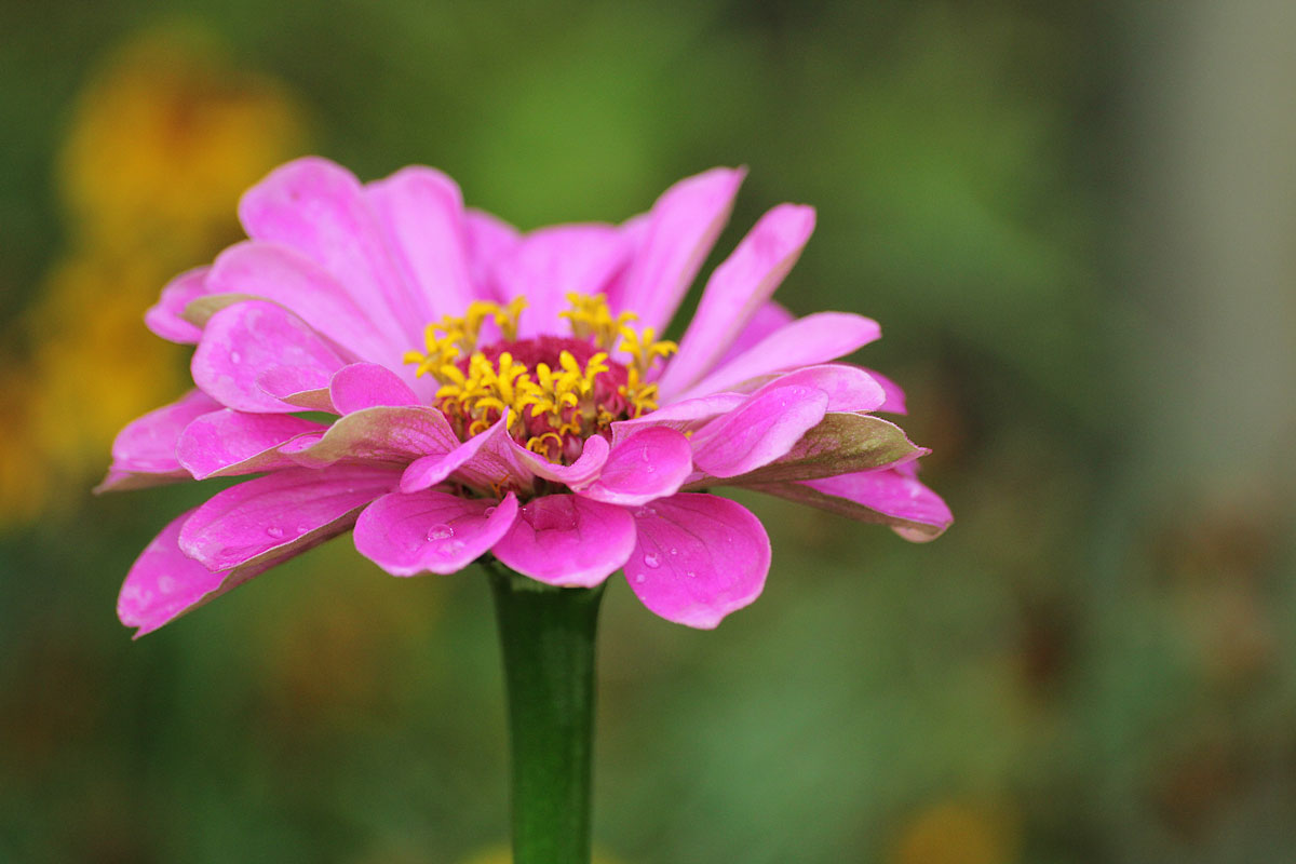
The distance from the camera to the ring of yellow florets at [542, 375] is 15.9 cm.
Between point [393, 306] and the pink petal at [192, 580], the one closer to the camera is the pink petal at [192, 580].
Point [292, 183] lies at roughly 17.0 cm from the camera.
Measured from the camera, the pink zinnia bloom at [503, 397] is 16.0 cm away.
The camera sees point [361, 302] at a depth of 17.2 cm.
